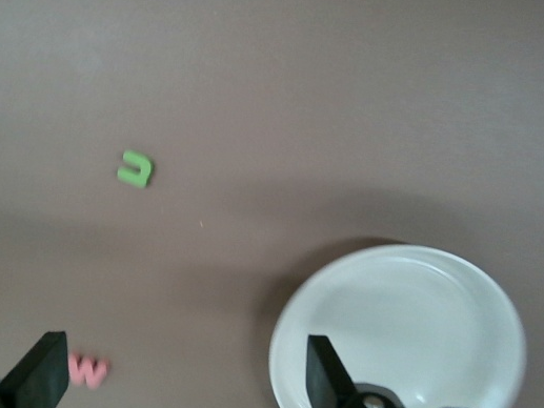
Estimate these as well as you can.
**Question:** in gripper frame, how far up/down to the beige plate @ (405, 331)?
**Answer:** 7.4 centimeters down

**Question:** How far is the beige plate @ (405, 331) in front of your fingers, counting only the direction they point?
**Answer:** 16.5 centimeters

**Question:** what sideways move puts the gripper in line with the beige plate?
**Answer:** 17.0 centimeters right

